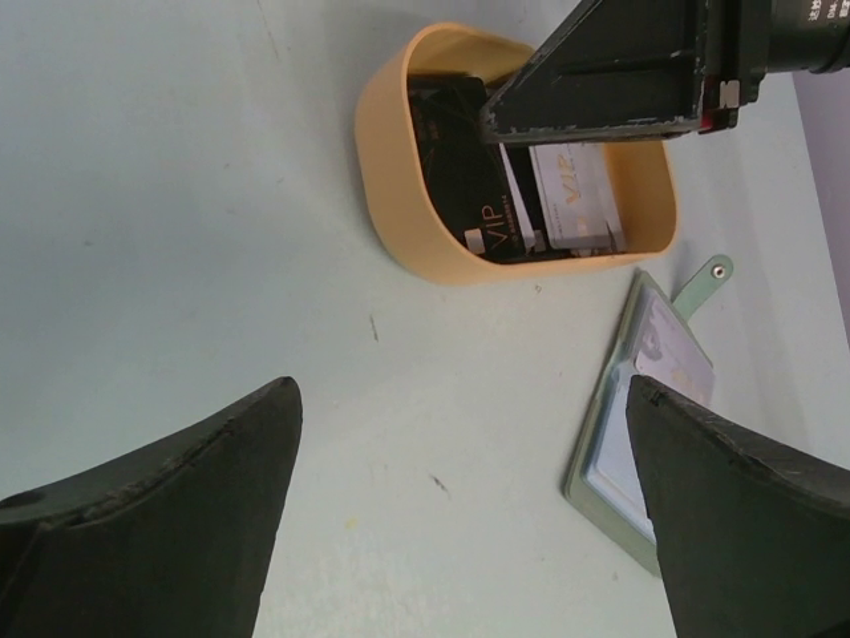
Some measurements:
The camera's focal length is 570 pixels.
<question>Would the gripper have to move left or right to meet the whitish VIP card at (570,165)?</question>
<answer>right</answer>
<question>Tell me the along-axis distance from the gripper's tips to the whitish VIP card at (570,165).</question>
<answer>approx. 6.9 inches</answer>
